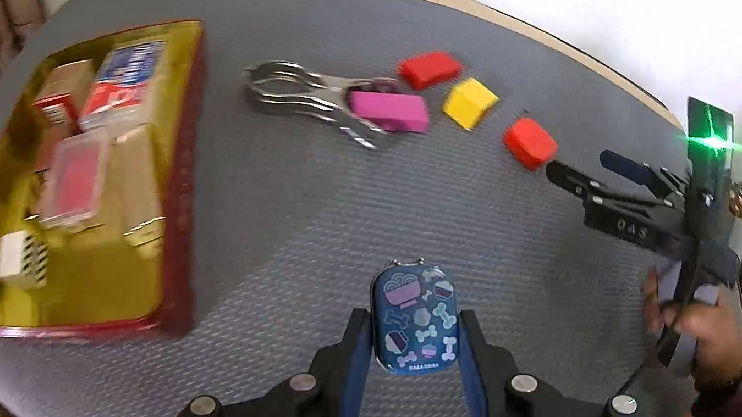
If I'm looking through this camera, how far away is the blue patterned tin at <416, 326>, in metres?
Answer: It's roughly 0.106m from the lens.
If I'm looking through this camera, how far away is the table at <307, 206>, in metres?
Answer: It's roughly 0.207m from the lens.
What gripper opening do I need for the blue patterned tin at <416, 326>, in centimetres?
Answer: Maybe 2.8cm.
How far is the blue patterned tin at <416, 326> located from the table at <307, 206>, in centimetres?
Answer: My estimate is 12.9cm.
